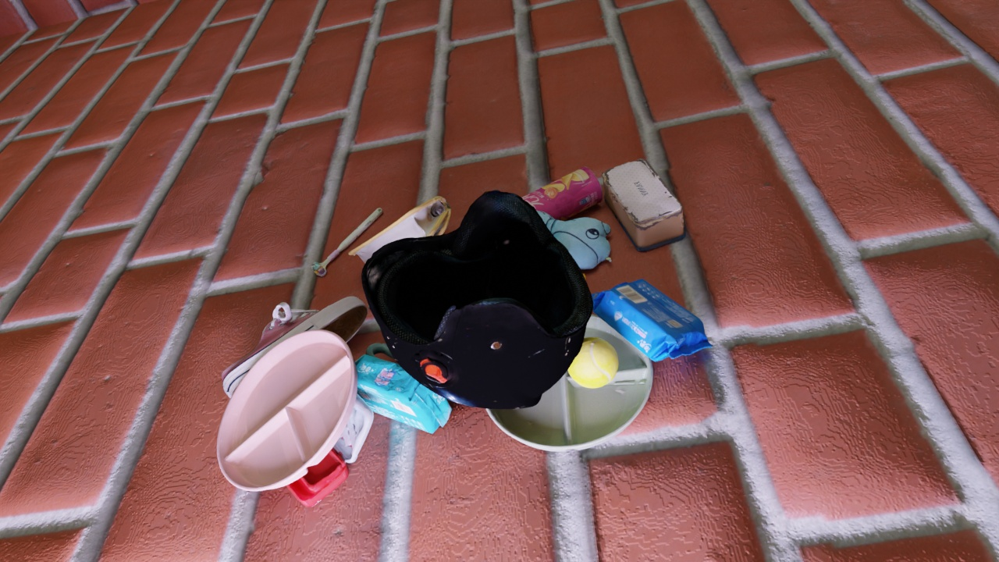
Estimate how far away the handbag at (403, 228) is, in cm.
121.7
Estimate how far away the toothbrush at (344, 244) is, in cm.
131.0
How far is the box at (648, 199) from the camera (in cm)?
117.0
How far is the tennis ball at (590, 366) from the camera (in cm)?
91.1
